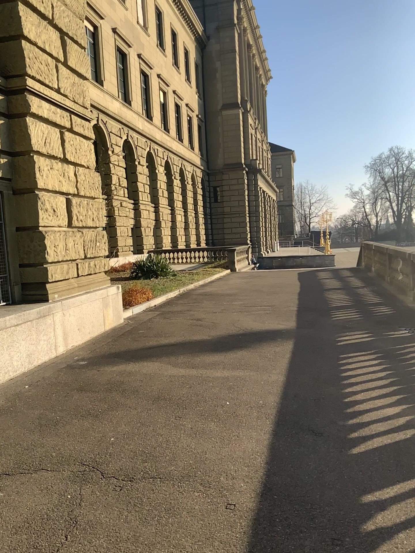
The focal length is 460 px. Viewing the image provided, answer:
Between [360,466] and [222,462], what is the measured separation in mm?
959

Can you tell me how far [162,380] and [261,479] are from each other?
2.15 meters

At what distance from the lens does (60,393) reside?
187 inches

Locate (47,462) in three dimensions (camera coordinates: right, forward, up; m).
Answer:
(-1.14, 3.28, -1.37)

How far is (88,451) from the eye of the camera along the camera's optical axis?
340 centimetres

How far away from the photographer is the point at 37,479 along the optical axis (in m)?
3.02

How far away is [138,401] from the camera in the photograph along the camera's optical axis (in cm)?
434

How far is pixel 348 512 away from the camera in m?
2.65

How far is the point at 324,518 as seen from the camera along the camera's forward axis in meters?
2.58

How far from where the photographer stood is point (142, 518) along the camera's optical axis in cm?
258

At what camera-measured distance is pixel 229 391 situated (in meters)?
4.66

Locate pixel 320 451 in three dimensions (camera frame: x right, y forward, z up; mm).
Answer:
(837, 3387, -1338)

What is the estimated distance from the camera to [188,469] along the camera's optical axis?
3158 mm

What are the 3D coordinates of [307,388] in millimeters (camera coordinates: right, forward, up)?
(1034, 4727, -1221)

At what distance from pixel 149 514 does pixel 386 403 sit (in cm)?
258
